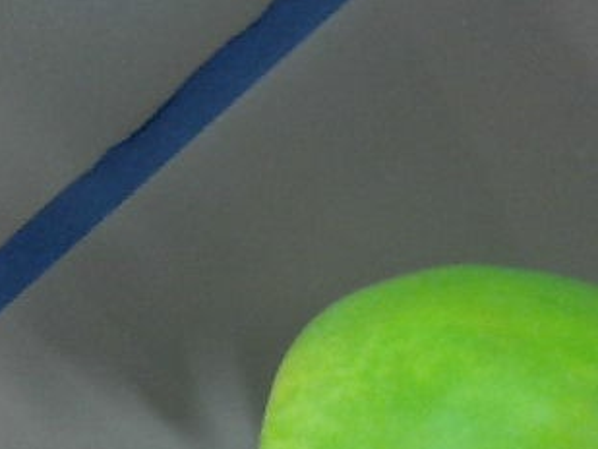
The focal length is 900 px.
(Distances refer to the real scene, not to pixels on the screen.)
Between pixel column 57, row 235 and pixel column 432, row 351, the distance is 9.3 cm.
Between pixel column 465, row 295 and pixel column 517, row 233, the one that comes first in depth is pixel column 465, row 295.
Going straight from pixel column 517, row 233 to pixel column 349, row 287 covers 3.7 cm.
